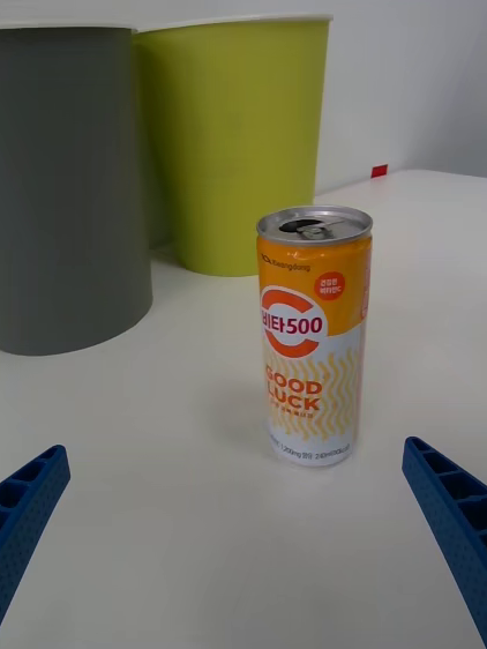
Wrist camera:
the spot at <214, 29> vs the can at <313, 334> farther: The spot at <214, 29>
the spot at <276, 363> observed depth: 22.6 cm
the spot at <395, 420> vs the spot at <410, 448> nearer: The spot at <410, 448>
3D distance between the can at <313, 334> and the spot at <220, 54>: 27.7 cm
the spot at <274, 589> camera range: 19.1 cm
